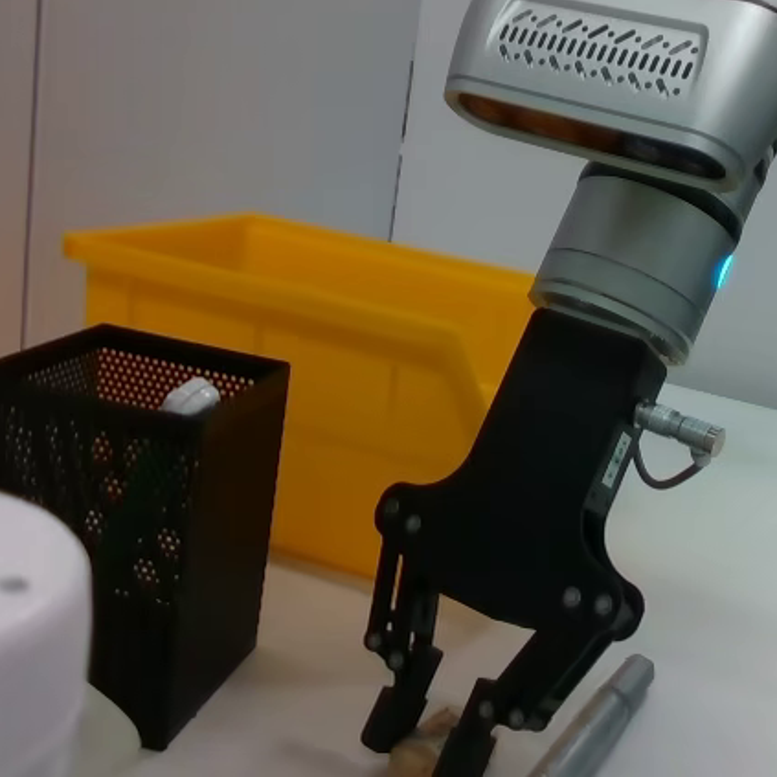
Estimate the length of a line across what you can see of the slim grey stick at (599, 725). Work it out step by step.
Real span ≈ 1.7 cm
Opposite edges: (581, 711), (618, 741)
Span in pixels = √((618 − 581)² + (741 − 711)²) = 48 px
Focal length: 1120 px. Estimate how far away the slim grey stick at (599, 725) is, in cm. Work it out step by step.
Depth = focal length × real span ÷ span in pixels = 1120 × 1.7 ÷ 48 = 39.7 cm
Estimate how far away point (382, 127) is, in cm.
91.1
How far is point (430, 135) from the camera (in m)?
0.94
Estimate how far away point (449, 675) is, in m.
0.42
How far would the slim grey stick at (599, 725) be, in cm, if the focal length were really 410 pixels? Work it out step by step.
Depth = focal length × real span ÷ span in pixels = 410 × 1.7 ÷ 48 = 14.5 cm
